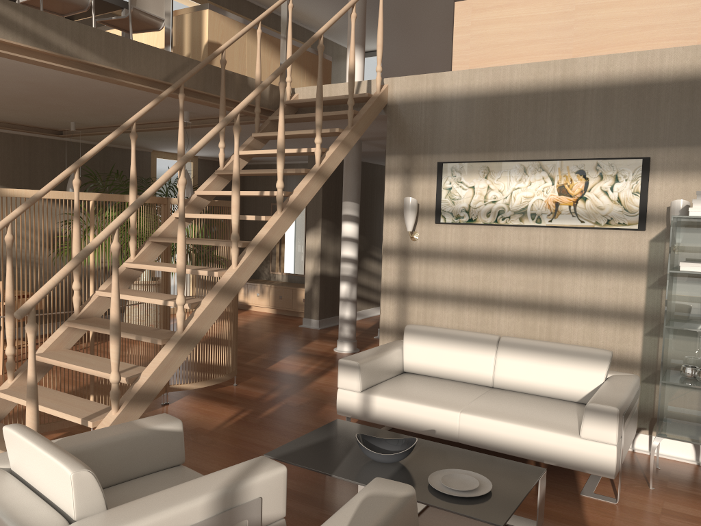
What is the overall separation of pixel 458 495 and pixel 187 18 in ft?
17.9

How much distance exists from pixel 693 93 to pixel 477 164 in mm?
1488

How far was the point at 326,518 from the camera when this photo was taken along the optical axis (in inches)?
122

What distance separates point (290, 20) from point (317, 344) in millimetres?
3657

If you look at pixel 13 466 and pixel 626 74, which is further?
pixel 626 74

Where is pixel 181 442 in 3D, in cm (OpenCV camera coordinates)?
(-78, 82, 278)

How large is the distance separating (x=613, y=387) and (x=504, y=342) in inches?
31.8

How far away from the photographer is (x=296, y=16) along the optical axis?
1087cm

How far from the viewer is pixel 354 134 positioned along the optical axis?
466cm

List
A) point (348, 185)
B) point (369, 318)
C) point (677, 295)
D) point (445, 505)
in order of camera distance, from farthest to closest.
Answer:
1. point (369, 318)
2. point (348, 185)
3. point (677, 295)
4. point (445, 505)

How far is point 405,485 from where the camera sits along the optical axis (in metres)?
2.18

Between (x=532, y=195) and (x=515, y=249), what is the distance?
42cm

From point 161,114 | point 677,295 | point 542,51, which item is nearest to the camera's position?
point 677,295

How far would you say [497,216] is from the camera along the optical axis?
461cm

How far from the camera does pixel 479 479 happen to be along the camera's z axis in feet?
9.49

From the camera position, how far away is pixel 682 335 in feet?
12.3

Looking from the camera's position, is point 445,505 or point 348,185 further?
point 348,185

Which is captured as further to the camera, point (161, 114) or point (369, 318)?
point (369, 318)

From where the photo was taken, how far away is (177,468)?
2717 mm

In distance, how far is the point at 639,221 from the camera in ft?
13.4

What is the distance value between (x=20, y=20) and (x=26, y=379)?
208 cm

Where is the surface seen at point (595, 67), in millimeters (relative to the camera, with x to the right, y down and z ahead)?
(1699, -1353, 4202)

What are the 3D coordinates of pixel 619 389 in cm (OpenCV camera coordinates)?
(157, 74, 355)
